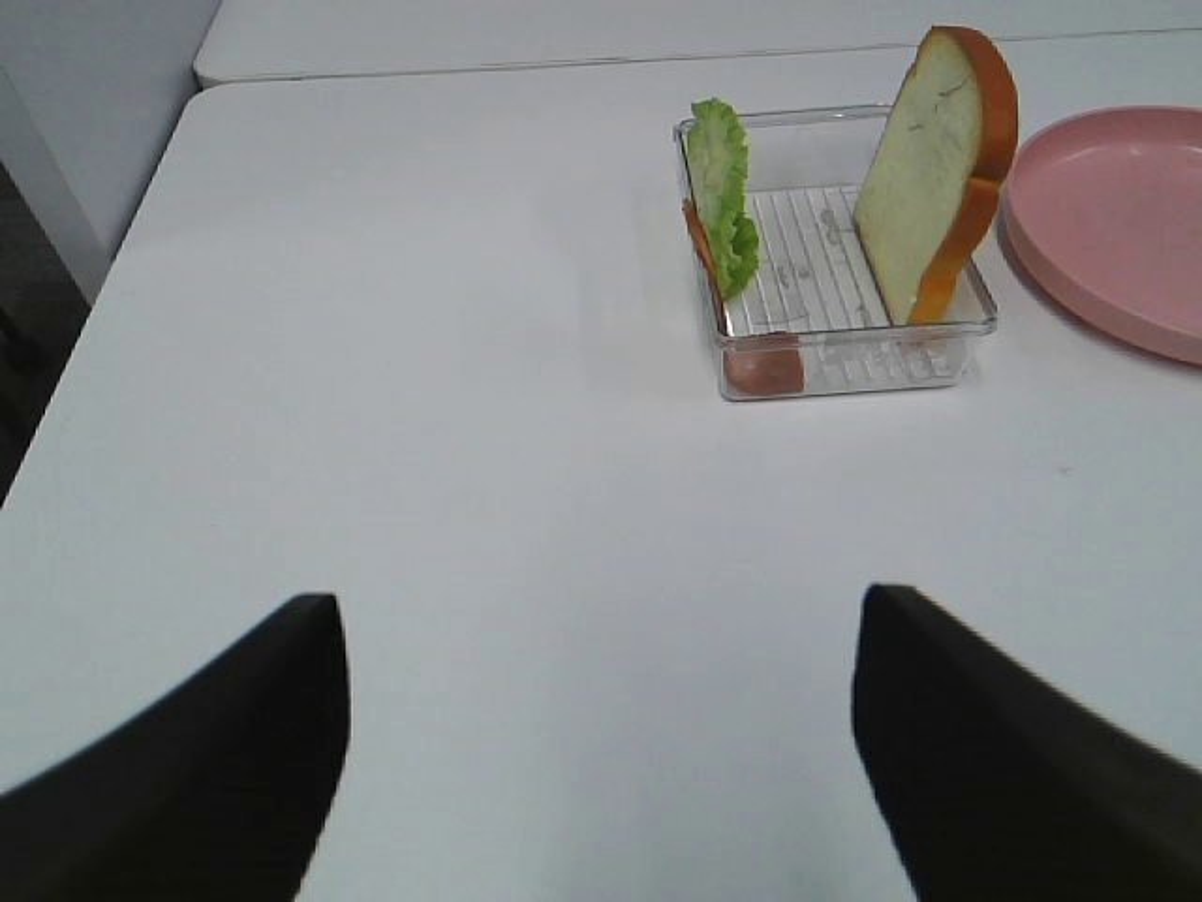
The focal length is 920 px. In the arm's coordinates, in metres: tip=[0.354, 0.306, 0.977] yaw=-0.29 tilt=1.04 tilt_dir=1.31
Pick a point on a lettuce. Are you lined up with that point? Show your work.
Lettuce: at (724, 188)
Where the gripper would land if it went straight down: below the picture
Gap right in the picture ~ 0.060 m
Gap up in the picture ~ 0.339 m
Picture right, in the arm's axes = (cos(yaw), sin(yaw)) = (cos(-0.29), sin(-0.29)) = (0.958, -0.286)
Picture up, in the arm's axes = (-sin(yaw), cos(yaw)) = (0.286, 0.958)
Move = gap right * picture right + gap up * picture up = 0.060 * (0.958, -0.286) + 0.339 * (0.286, 0.958) = (0.154, 0.308) m
Target = tip + move = (0.354, 0.306) + (0.154, 0.308) = (0.508, 0.614) m
Length of the move = sqrt(0.154**2 + 0.308**2) = 0.344 m
Lined up (within 0.02 m)? 0.344 >= 0.02, so no
